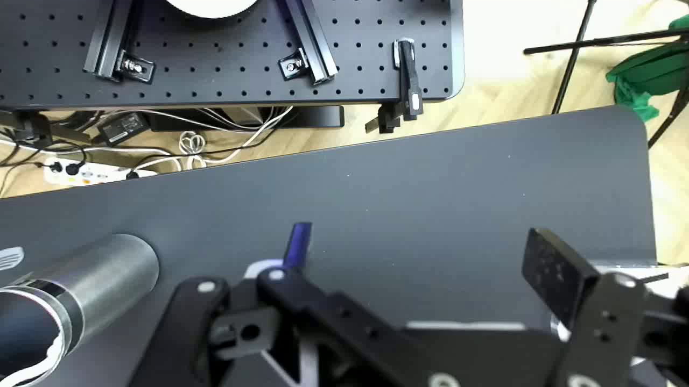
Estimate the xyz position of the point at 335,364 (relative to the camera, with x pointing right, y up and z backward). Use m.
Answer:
(-0.003, -0.040, -0.092)

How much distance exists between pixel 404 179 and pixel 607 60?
3.958 ft

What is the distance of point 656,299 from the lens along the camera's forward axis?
0.115 meters

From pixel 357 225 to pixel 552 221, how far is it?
316 millimetres

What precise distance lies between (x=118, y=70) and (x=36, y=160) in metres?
0.984

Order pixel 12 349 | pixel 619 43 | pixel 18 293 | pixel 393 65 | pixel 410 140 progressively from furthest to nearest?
pixel 619 43 → pixel 410 140 → pixel 393 65 → pixel 12 349 → pixel 18 293

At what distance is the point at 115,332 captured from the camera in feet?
1.777

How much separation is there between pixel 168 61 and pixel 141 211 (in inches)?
8.00

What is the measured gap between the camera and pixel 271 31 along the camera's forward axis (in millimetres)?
484

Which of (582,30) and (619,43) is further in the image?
(582,30)

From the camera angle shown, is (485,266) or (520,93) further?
(520,93)

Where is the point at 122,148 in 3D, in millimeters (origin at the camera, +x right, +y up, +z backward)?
(-690, 145, -1218)

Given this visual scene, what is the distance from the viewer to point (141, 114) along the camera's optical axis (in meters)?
1.202

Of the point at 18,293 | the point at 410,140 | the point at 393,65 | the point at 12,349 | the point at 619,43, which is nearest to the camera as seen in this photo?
the point at 18,293

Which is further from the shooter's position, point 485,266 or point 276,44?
point 485,266

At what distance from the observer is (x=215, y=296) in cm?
10.3

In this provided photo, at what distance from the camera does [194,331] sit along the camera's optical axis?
90 millimetres

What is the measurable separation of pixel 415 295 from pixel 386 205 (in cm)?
14.8

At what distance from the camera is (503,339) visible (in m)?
0.092

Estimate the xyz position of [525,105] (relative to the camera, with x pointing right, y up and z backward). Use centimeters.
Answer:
(60.1, 30.6, -133.0)

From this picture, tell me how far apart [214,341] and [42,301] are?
1.016ft

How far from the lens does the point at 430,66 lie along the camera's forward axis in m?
0.511

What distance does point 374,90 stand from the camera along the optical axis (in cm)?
50.5
